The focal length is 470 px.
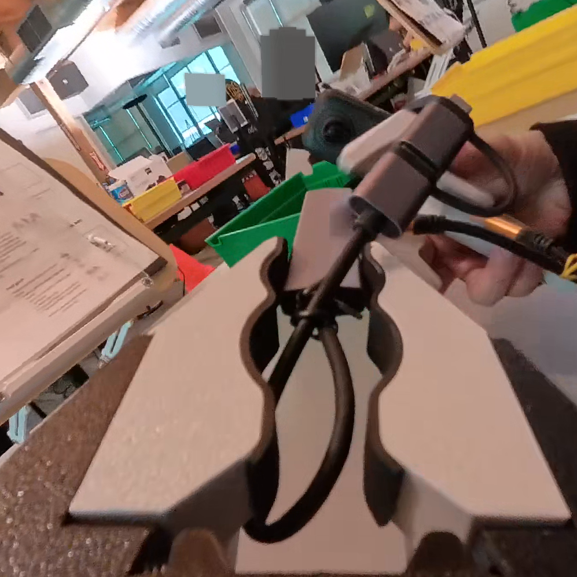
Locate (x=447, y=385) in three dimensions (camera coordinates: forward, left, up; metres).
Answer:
(0.082, -0.029, -0.018)

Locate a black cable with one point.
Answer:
[345,401]

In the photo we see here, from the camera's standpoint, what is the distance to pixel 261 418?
78 mm

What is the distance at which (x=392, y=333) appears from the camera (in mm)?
96

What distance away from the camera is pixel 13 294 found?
504 mm

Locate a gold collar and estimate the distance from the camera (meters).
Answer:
[511,229], 0.183 meters

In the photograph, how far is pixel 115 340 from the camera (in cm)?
62.8

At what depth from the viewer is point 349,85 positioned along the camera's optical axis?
3764 millimetres

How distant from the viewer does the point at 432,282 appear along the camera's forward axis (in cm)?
22.6

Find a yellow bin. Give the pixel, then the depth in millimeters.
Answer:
[535,63], 751 millimeters

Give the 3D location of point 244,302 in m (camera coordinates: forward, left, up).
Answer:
(0.106, 0.009, -0.003)

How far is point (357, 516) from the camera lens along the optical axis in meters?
0.250

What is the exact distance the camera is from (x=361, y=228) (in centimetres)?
12.6

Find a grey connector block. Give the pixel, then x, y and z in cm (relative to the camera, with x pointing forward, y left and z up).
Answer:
(403, 184), at (12.6, -3.2, 2.8)
